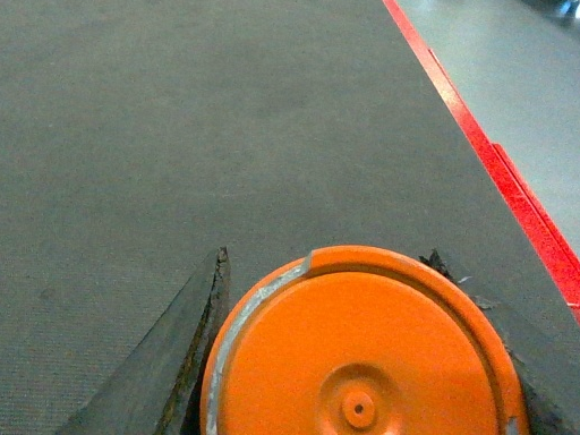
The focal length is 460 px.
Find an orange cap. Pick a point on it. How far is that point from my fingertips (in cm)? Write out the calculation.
Where the fingertips would meet: at (298, 274), depth ≈ 10.1 cm
Orange cap: at (359, 350), depth ≈ 6.4 cm
Forward = object depth - fingertip depth = 6.4 - 10.1 = -3.7 cm
Right of the fingertips ≈ 0.5 cm
Down from the fingertips ≈ 0.3 cm
Straight-line distance = sqrt(forward^2 + right^2 + down^2) = sqrt((-3.7)^2 + 0.5^2 + 0.3^2) = 3.7 cm
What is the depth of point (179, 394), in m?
0.070
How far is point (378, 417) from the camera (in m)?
0.061
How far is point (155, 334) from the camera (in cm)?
7.3
